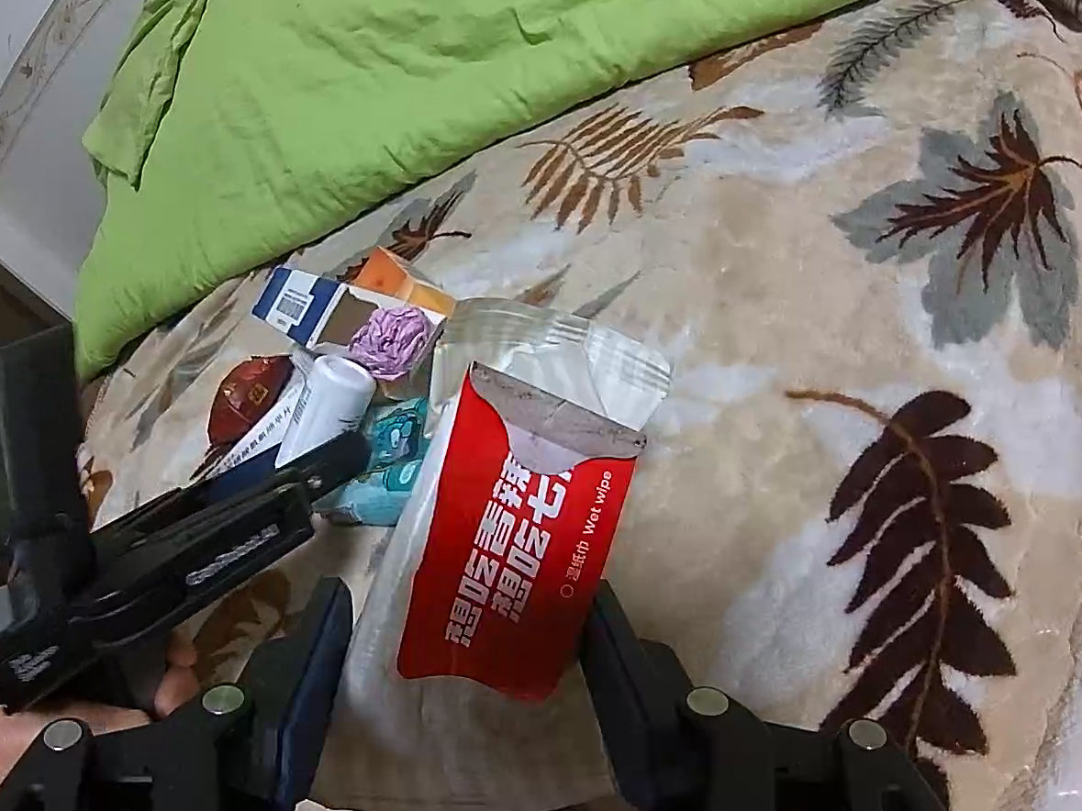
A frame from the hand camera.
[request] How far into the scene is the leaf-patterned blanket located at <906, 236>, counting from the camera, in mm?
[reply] Its depth is about 156mm.
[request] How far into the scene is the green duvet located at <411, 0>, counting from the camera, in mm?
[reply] Its depth is about 396mm.
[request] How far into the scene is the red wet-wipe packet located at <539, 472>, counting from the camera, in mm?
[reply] Its depth is about 105mm.
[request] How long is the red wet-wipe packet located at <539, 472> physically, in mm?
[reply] 57mm or so.
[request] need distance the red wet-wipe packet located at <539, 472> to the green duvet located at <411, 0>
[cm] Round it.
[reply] I get 51cm.
